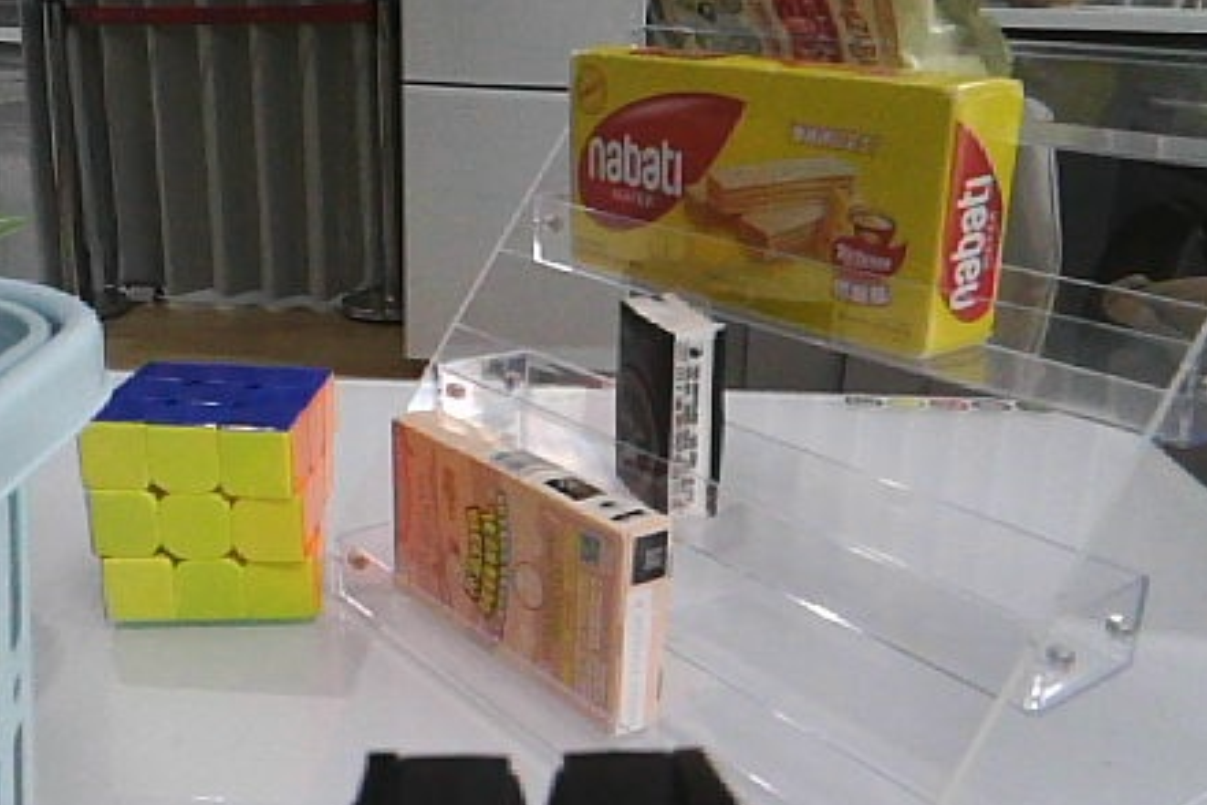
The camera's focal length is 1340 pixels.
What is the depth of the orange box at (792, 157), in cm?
48.9
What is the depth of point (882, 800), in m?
0.472
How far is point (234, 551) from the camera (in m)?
0.571
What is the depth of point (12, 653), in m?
0.347
